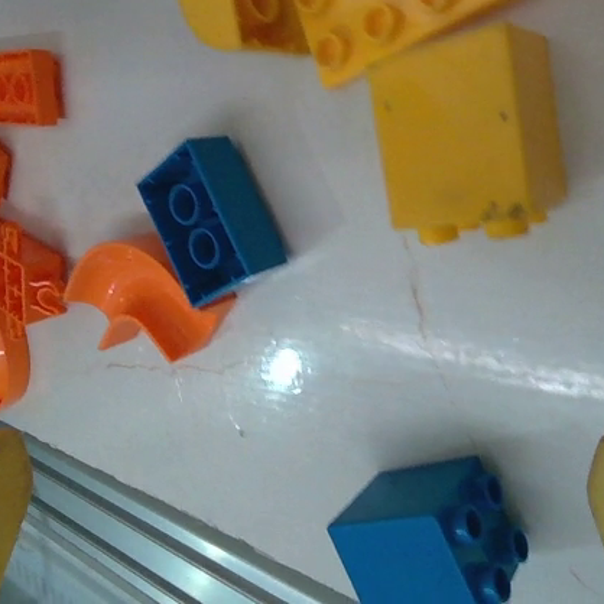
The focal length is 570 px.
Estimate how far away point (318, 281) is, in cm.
18.7
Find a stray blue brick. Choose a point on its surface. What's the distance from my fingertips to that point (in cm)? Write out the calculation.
Where the fingertips would meet: at (310, 460), depth ≈ 9.4 cm
Stray blue brick: at (428, 535), depth ≈ 14.4 cm
Forward = object depth − fingertip depth = 14.4 − 9.4 = 5.0 cm
Right of the fingertips ≈ 3.1 cm
Down from the fingertips ≈ 3.7 cm
Straight-line distance = √(forward² + right² + down²) = √(5.0² + 3.1² + 3.7²) = 6.9 cm
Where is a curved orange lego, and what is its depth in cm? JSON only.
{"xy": [123, 278], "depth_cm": 23.2}
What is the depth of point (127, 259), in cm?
22.3
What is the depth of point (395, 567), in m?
0.15
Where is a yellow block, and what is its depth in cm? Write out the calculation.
Position in the image: (467, 127)
Edge pixels: (455, 37), (481, 224)
Apparent span = √((481 − 455)² + (224 − 37)²) = 189 px
True span ≈ 3.8 cm
Depth = focal length × true span / apparent span = 570 × 3.8 / 189 = 11.5 cm
